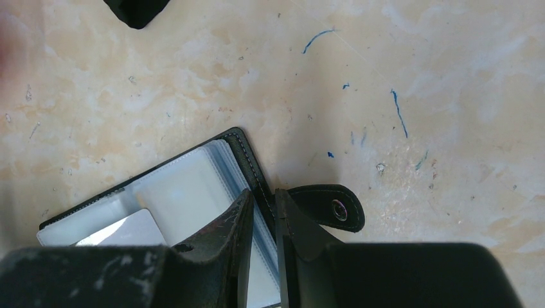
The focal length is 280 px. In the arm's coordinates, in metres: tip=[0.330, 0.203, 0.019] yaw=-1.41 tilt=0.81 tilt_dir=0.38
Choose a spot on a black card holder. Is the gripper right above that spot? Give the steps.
Black card holder: pixel (328, 202)
Going straight down, the gripper lands at: (266, 192)
Offset right in the picture ≈ 0.033 m
Offset up in the picture ≈ -0.003 m
Picture right, in the arm's axes = (cos(yaw), sin(yaw)) = (cos(-1.41), sin(-1.41)) = (0.160, -0.987)
Picture up, in the arm's axes = (-sin(yaw), cos(yaw)) = (0.987, 0.160)
Move = offset right * picture right + offset up * picture up = 0.033 * (0.160, -0.987) + (-0.003) * (0.987, 0.160) = (0.002, -0.033) m
New position = tip + move = (0.330, 0.203) + (0.002, -0.033) = (0.332, 0.170) m
Distance to move = sqrt(0.002^2 + (-0.033)^2) = 0.033 m
Lined up (within 0.02 m)? 0.033 >= 0.02, so no
